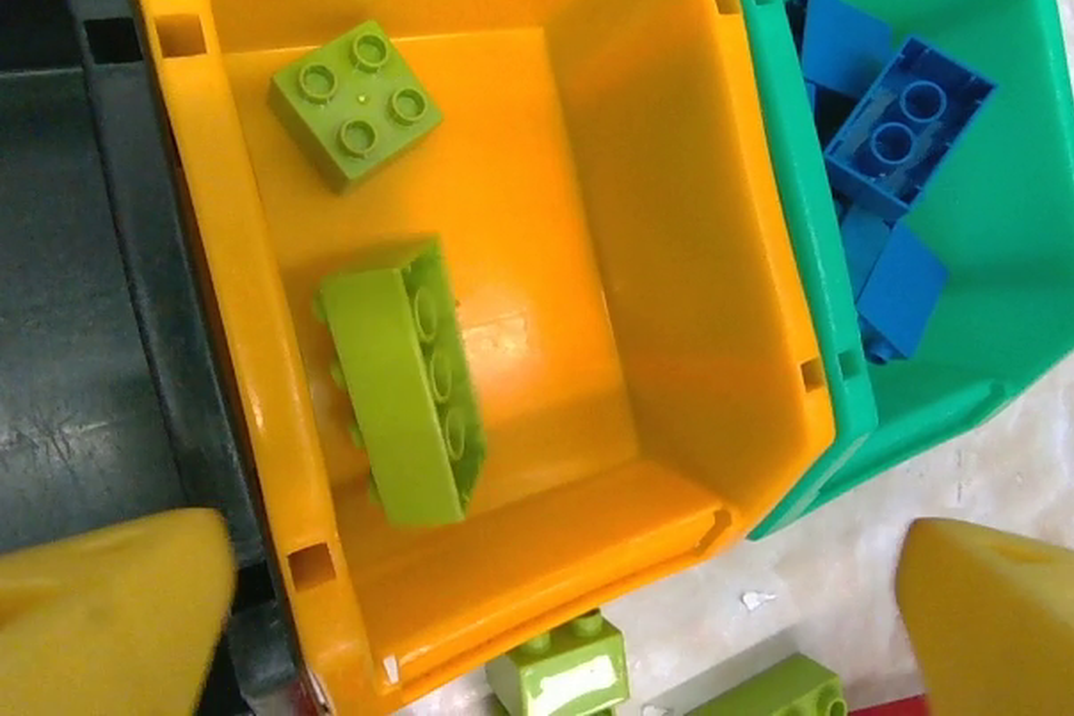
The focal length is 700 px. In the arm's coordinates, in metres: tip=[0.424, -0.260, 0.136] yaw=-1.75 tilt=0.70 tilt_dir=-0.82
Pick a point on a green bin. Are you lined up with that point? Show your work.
Green bin: at (1023, 246)
Where the gripper would land, going straight down: (417, 469)
Offset right in the picture ≈ 0.191 m
Offset up in the picture ≈ 0.062 m
Picture right, in the arm's axes = (cos(yaw), sin(yaw)) = (cos(-1.75), sin(-1.75)) = (-0.178, -0.984)
Picture up, in the arm's axes = (-sin(yaw), cos(yaw)) = (0.984, -0.178)
Move = offset right × picture right + offset up × picture up = 0.191 × (-0.178, -0.984) + 0.062 × (0.984, -0.178) = (0.027, -0.199) m
New position = tip + move = (0.424, -0.260) + (0.027, -0.199) = (0.451, -0.459) m
Distance to move = √(0.027² + (-0.199)²) = 0.201 m
Lined up (within 0.02 m)? 0.201 ≥ 0.02, so no
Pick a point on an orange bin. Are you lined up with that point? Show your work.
Orange bin: at (685, 219)
Where the gripper would land, going straight down: (417, 469)
Offset right in the picture ≈ 0.064 m
Offset up in the picture ≈ 0.061 m
Picture right, in the arm's axes = (cos(yaw), sin(yaw)) = (cos(-1.75), sin(-1.75)) = (-0.178, -0.984)
Picture up, in the arm's axes = (-sin(yaw), cos(yaw)) = (0.984, -0.178)
Move = offset right × picture right + offset up × picture up = 0.064 × (-0.178, -0.984) + 0.061 × (0.984, -0.178) = (0.049, -0.074) m
New position = tip + move = (0.424, -0.260) + (0.049, -0.074) = (0.473, -0.334) m
Distance to move = √(0.049² + (-0.074)²) = 0.089 m
Lined up (within 0.02 m)? 0.089 ≥ 0.02, so no
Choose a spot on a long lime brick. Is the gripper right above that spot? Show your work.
Long lime brick: at (406, 379)
Where the gripper would land, going straight down: (417, 469)
Offset right in the picture ≈ -0.005 m
Offset up in the picture ≈ 0.021 m
Picture right, in the arm's axes = (cos(yaw), sin(yaw)) = (cos(-1.75), sin(-1.75)) = (-0.178, -0.984)
Picture up, in the arm's axes = (-sin(yaw), cos(yaw)) = (0.984, -0.178)
Move = offset right × picture right + offset up × picture up = -0.005 × (-0.178, -0.984) + 0.021 × (0.984, -0.178) = (0.022, 0.001) m
New position = tip + move = (0.424, -0.260) + (0.022, 0.001) = (0.446, -0.259) m
Distance to move = √(0.022² + 0.001²) = 0.022 m
Lined up (within 0.02 m)? 0.022 ≥ 0.02, so no
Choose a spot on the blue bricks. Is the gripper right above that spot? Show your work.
Blue bricks: at (898, 121)
Where the gripper would land, going straight down: (417, 469)
Offset right in the picture ≈ 0.145 m
Offset up in the picture ≈ 0.099 m
Picture right, in the arm's axes = (cos(yaw), sin(yaw)) = (cos(-1.75), sin(-1.75)) = (-0.178, -0.984)
Picture up, in the arm's axes = (-sin(yaw), cos(yaw)) = (0.984, -0.178)
Move = offset right × picture right + offset up × picture up = 0.145 × (-0.178, -0.984) + 0.099 × (0.984, -0.178) = (0.072, -0.160) m
New position = tip + move = (0.424, -0.260) + (0.072, -0.160) = (0.496, -0.420) m
Distance to move = √(0.072² + (-0.160)²) = 0.175 m
Lined up (within 0.02 m)? 0.175 ≥ 0.02, so no
